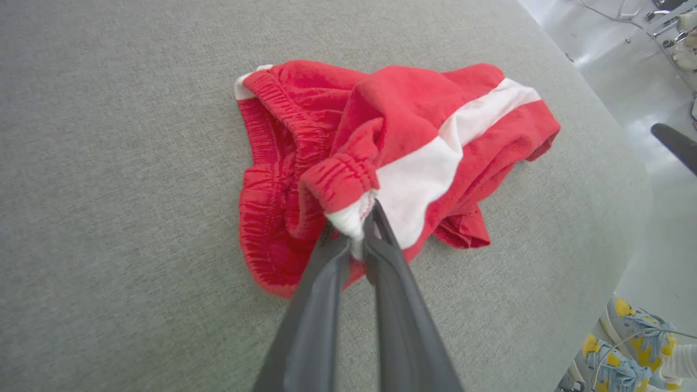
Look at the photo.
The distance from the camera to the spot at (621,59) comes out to 1414 millimetres.
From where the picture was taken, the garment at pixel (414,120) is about 116 millimetres away.
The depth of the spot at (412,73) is 160 millimetres.
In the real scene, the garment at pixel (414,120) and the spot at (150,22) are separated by 203 millimetres, point to point.
